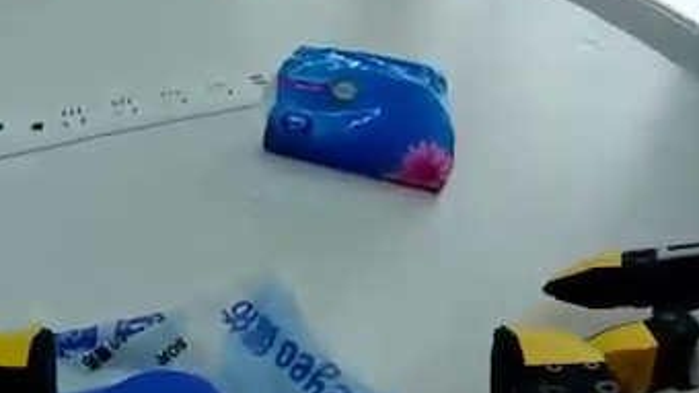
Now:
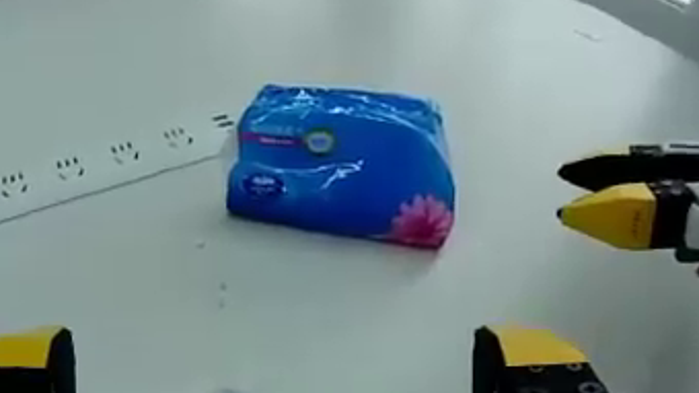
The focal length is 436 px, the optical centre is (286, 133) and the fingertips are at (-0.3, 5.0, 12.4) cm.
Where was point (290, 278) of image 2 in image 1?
[316, 200]
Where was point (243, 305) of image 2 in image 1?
[276, 217]
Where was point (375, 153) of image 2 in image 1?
[390, 104]
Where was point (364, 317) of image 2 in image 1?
[377, 234]
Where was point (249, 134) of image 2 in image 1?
[287, 81]
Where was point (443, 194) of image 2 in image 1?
[444, 142]
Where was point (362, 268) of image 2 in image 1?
[377, 197]
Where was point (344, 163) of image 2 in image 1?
[365, 109]
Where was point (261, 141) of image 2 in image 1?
[297, 87]
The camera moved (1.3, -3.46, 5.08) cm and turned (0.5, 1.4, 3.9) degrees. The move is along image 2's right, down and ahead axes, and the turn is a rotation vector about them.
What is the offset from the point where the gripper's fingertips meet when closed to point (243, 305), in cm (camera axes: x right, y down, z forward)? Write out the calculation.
Same point in image 1: (276, 217)
Lens distortion: too large to triangulate
Depth by eye ≈ 21.0 cm
Right of the camera ≈ -2.2 cm
Down from the camera ≈ 8.8 cm
Offset = (right, down, depth) − fingertips = (-2.2, 8.8, 21.0) − (-0.3, 5.0, 12.4) = (-1.9, 3.8, 8.6) cm
Between the fingers? no
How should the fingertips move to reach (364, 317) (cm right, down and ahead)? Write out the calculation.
Same point in image 1: (377, 234)
Lens distortion: too large to triangulate
Depth by eye ≈ 20.9 cm
Right of the camera ≈ 4.1 cm
Down from the camera ≈ 9.6 cm
Offset = (right, down, depth) − fingertips = (4.1, 9.6, 20.9) − (-0.3, 5.0, 12.4) = (4.4, 4.6, 8.5) cm
Between the fingers? no
